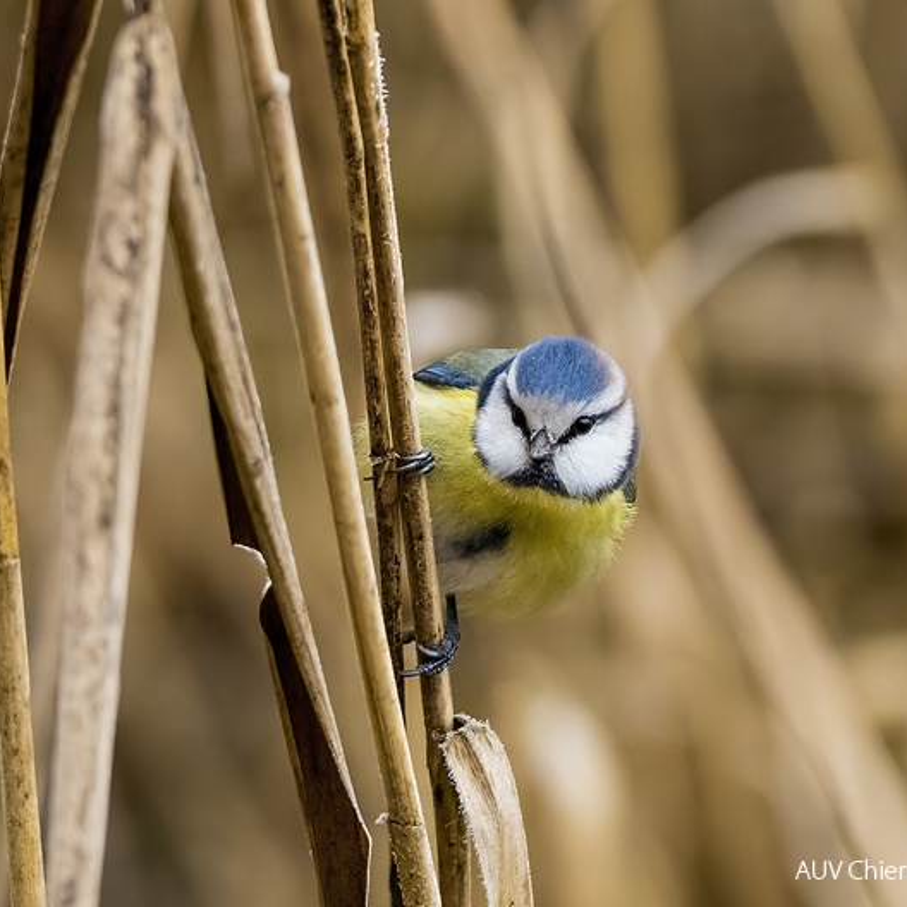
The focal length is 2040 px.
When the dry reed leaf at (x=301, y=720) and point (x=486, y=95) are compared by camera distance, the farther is point (x=486, y=95).
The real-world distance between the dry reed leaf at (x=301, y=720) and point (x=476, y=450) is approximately 169 mm.
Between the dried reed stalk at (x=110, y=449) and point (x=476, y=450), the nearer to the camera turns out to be the dried reed stalk at (x=110, y=449).
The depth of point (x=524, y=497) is 480 mm.
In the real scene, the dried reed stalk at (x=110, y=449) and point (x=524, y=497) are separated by 208 mm, point to point.
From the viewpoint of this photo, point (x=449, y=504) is 479 mm away.
